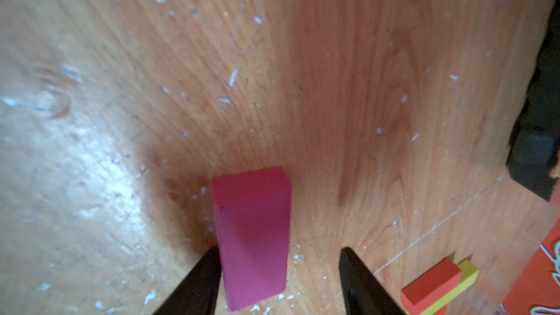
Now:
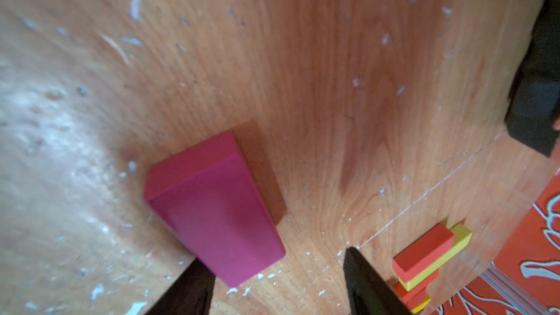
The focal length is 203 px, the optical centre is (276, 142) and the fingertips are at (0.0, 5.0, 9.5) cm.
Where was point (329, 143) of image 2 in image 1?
[354, 178]
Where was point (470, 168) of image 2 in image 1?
[476, 206]
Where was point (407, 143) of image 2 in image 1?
[419, 181]
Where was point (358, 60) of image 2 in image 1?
[382, 113]
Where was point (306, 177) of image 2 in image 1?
[332, 207]
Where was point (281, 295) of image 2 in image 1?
out of view
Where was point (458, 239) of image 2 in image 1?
[465, 275]
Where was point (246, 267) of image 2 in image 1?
[269, 285]
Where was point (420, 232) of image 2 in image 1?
[428, 265]
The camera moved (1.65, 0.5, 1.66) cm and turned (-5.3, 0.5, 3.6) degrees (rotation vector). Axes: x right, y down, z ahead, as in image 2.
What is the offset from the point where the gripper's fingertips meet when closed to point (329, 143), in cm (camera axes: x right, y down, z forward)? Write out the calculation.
In image 1: (354, 178)
Lens distortion: small
With the camera's turn undone = (354, 178) rotated by (5.3, -0.5, -3.6) degrees = (353, 154)
Shift in x = 353 - 329 = 24 px
Pixels from centre = 353 - 276 = 77 px
Depth = (focal length · move right - pixels from centre · move ahead) / shift = (203 · 1.65 - 77 · 1.66) / 24 = (334.95 - 127.82) / 24 = 207.13 / 24 = 8.6 cm
Right of the camera = (x - centre x) · depth / focal length = (329 - 276) · 8.6 / 203 = 2.2 cm
Down from the camera = (y - centre y) · depth / focal length = (143 - 142) · 8.6 / 203 = 0.0 cm
Offset = (right, down, depth) - fingertips = (2.2, 0.0, 8.6) - (0.0, 5.0, 9.5) = (2.2, -5.0, -0.9) cm
Would closing now pinch that exact spot? no
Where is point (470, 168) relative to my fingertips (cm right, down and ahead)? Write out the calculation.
In image 1: (476, 206)
Lens distortion: small
With the camera's turn undone = (476, 206) rotated by (5.3, -0.5, -3.6) degrees = (471, 173)
Shift in y = 173 - 168 = 5 px, too small to triangulate
Depth by eye ≈ 17.1 cm
Right of the camera = (x - centre x) · depth / focal length = (470 - 276) · 17.1 / 203 = 16.3 cm
Down from the camera = (y - centre y) · depth / focal length = (168 - 142) · 17.1 / 203 = 2.2 cm
Offset = (right, down, depth) - fingertips = (16.3, 2.2, 17.1) - (0.0, 5.0, 9.5) = (16.3, -2.8, 7.6) cm
Would closing now pinch that exact spot? no
